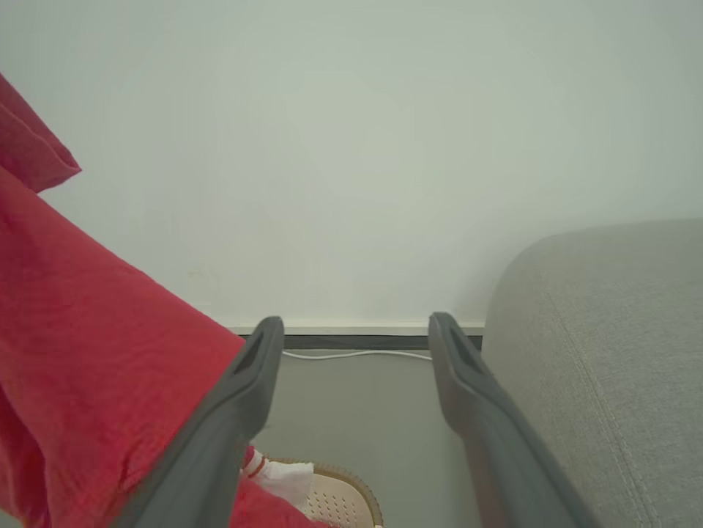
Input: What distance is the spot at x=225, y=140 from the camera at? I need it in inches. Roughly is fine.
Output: 24 inches.
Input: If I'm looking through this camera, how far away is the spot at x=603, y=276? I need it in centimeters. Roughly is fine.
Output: 34 centimeters.
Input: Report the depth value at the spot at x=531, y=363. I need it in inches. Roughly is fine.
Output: 13 inches.
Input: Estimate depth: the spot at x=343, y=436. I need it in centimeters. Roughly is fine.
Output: 62 centimeters.
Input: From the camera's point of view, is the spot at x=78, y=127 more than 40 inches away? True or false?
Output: False.
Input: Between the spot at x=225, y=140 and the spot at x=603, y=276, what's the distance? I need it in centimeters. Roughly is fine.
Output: 56 centimeters.
